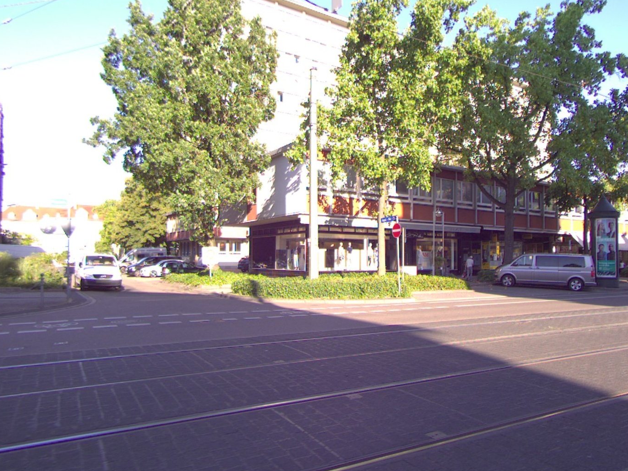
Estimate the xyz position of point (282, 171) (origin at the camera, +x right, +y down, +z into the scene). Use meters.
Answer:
(-2.00, -3.87, 28.36)

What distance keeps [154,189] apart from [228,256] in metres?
28.9

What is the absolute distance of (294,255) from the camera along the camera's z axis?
1237 inches

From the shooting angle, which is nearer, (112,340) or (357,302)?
(112,340)

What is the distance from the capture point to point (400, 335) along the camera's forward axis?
9.34 metres

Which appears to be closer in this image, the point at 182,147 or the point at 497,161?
the point at 182,147

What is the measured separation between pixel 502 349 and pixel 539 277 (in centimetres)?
1981

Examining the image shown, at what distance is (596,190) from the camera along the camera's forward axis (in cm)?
3569

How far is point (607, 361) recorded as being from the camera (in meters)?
6.94

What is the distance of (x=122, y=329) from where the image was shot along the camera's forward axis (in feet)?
37.6

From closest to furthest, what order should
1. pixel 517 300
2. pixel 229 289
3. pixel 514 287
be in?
pixel 517 300
pixel 229 289
pixel 514 287

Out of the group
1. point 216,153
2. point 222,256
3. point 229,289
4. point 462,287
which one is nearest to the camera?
point 229,289

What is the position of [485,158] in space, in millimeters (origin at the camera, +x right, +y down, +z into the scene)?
(11862, -5152, 31510)

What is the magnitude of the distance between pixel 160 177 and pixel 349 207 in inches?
478

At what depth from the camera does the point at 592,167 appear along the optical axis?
3209cm

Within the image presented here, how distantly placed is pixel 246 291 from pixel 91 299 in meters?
6.85

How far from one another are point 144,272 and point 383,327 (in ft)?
114

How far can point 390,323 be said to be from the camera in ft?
39.4

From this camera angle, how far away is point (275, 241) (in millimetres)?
33321

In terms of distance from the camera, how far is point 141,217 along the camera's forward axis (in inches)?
3077

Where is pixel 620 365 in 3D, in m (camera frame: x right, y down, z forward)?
(4.62, 1.88, 6.77)

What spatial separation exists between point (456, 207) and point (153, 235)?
57434 millimetres
